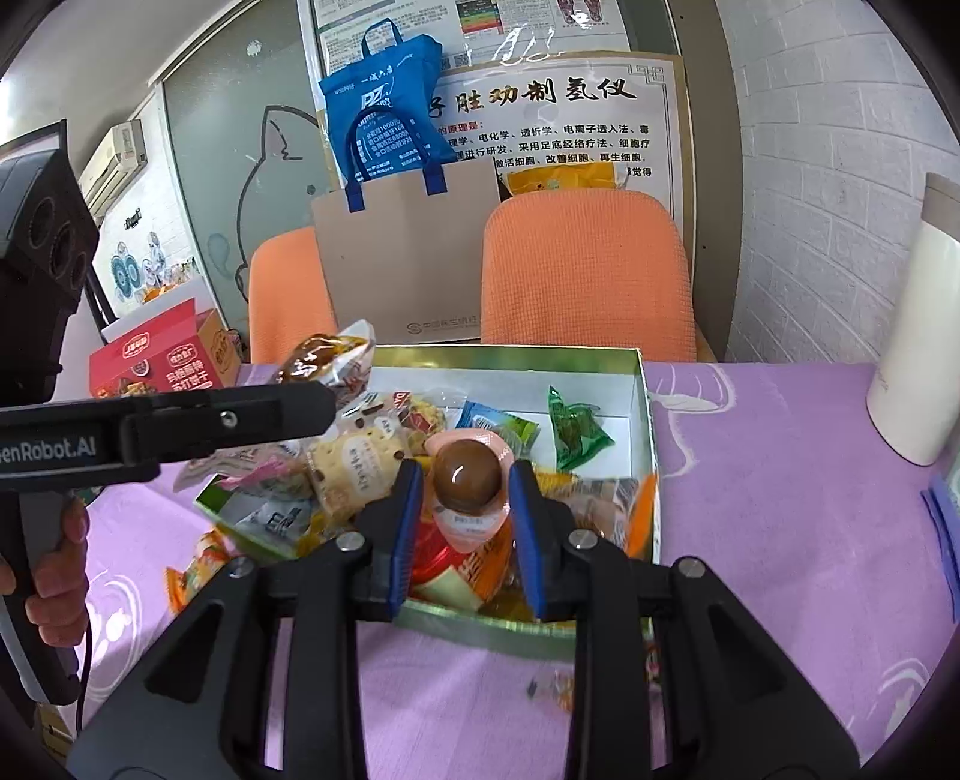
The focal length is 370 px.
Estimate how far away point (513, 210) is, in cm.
56.7
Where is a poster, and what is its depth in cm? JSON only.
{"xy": [611, 109], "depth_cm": 62.8}
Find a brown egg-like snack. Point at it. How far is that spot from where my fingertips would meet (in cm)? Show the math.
Where the fingertips would meet: pixel (466, 479), depth ≈ 12.9 cm
Brown egg-like snack: pixel (468, 477), depth ≈ 11.5 cm
Ahead = object depth - fingertip depth = 11.5 - 12.9 = -1.4 cm
Right of the fingertips ≈ 0.1 cm
Down from the fingertips ≈ -0.5 cm
Straight-line distance = √(ahead² + right² + down²) = √((-1.4)² + 0.1² + (-0.5)²) = 1.5 cm
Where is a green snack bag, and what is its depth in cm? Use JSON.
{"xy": [578, 437], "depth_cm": 26.1}
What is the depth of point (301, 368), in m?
0.13
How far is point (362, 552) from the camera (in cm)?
7.2
